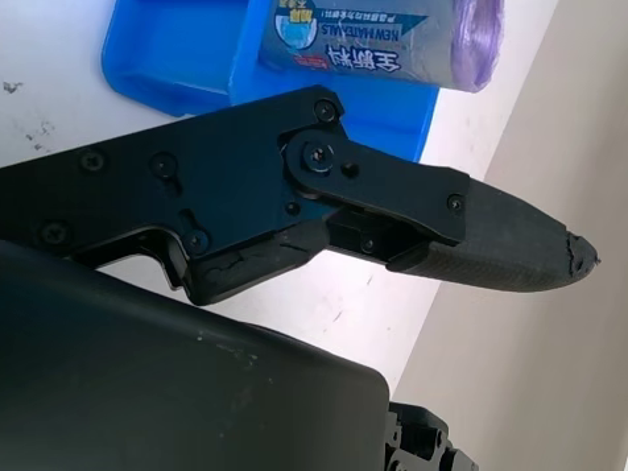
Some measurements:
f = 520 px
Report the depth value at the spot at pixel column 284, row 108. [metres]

Approximately 0.089 m.

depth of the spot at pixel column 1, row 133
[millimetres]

Approximately 183 mm.

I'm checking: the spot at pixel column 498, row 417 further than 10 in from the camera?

Yes.

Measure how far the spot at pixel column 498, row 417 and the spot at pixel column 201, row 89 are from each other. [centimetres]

Approximately 67.1 cm.

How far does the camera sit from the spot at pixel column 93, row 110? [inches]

Approximately 8.1 in.

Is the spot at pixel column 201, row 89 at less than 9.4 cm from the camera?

No.

